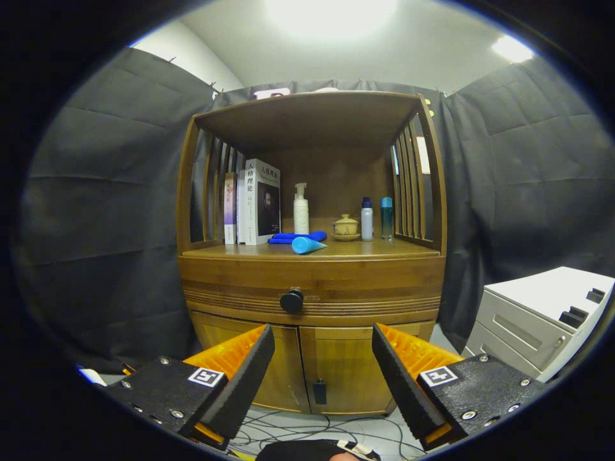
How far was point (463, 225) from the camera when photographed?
0.979 meters

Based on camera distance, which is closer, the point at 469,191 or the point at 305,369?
the point at 305,369

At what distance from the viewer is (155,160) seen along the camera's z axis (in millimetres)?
818

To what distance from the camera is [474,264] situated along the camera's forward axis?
0.886 metres

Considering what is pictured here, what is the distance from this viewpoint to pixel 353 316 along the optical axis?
0.333 meters

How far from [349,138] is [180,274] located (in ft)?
2.102

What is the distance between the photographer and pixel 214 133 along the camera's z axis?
1.638 feet

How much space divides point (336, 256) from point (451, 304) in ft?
3.764

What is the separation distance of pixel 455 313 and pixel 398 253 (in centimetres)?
108.5

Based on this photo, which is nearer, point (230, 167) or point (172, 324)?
point (230, 167)

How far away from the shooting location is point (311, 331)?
343 mm

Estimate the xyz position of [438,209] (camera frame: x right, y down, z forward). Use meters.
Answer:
(0.232, -0.045, 0.321)

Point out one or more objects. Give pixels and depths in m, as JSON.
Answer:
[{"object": "counter", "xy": [394, 251], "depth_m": 0.367}, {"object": "light blue tube", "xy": [307, 245], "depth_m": 0.362}, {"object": "small lidded ceramic pot", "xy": [345, 228], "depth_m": 0.568}, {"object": "teal bottle", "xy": [385, 218], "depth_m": 0.584}, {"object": "white pump bottle", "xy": [300, 210], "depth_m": 0.608}, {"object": "wooden cabinet", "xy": [311, 321], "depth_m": 0.344}]

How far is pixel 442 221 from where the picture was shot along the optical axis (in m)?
0.310

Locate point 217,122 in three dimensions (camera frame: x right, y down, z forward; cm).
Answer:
(-23.8, -32.1, 43.8)

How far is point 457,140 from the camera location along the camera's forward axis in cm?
97.7

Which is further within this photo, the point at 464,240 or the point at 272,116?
the point at 464,240

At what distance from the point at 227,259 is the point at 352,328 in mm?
274
